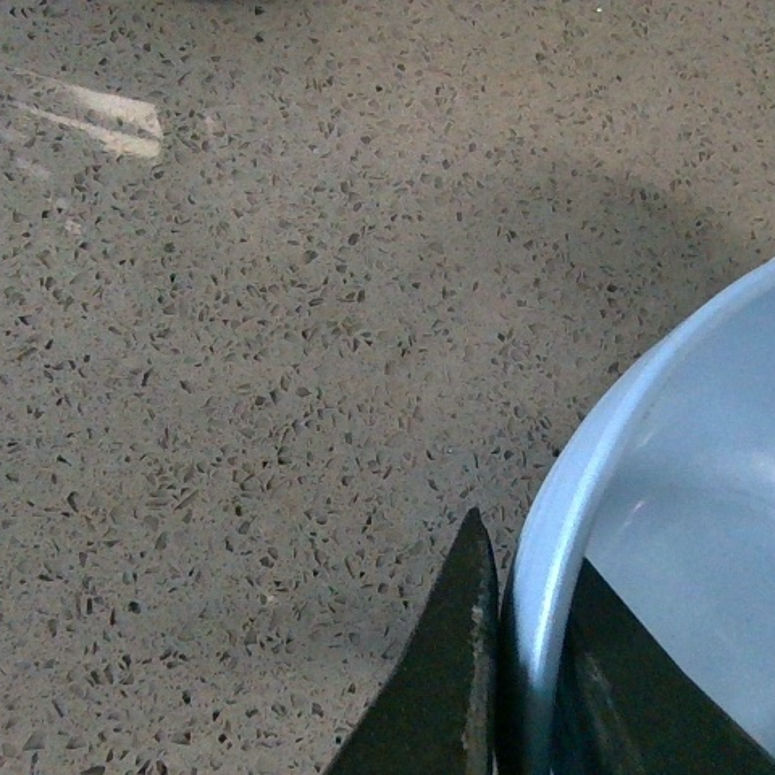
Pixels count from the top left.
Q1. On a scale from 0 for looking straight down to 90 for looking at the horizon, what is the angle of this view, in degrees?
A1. ~18°

